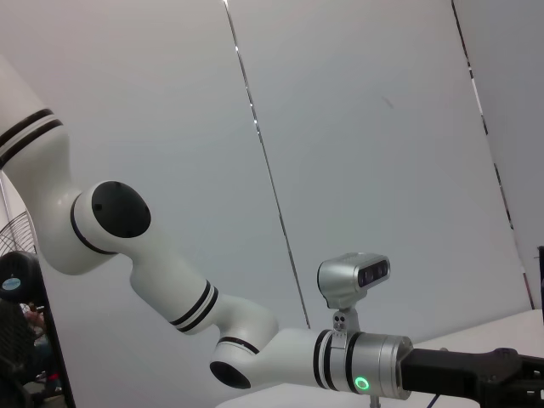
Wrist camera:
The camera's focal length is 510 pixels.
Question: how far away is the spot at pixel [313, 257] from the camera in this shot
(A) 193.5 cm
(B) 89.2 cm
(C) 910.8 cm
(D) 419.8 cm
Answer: B

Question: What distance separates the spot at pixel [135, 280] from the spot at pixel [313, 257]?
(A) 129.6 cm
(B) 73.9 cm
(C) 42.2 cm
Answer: C

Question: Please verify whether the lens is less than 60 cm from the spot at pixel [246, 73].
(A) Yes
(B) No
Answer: B

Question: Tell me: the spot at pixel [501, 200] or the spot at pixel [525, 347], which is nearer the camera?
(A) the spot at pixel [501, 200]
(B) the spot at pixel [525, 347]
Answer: B

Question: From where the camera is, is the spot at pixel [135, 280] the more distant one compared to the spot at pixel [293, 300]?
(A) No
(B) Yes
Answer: A

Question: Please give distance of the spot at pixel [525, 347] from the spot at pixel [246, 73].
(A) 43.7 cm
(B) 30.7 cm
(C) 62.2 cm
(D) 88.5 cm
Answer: C

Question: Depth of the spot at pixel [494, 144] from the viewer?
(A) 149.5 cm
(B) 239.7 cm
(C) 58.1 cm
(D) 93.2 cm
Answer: D

